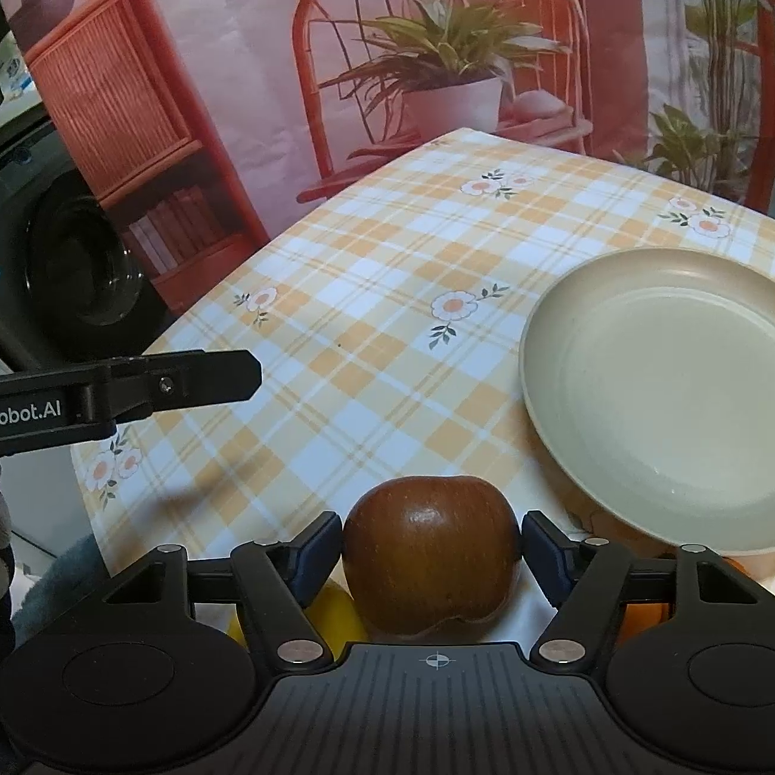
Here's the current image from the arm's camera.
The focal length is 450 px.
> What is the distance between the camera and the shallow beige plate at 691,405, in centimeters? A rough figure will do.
20 cm.
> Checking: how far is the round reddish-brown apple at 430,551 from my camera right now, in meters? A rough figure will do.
0.12 m.
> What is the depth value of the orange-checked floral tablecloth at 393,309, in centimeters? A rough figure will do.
30 cm.
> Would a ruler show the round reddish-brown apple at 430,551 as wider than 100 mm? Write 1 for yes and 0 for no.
0
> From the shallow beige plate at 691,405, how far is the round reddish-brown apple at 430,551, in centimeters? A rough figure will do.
16 cm.
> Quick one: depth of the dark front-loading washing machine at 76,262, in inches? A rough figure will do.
31 in.
